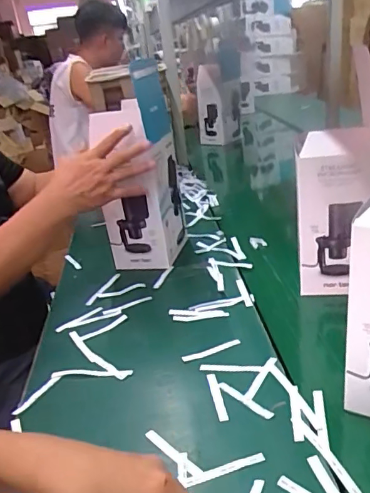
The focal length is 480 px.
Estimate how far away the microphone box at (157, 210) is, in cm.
91.2
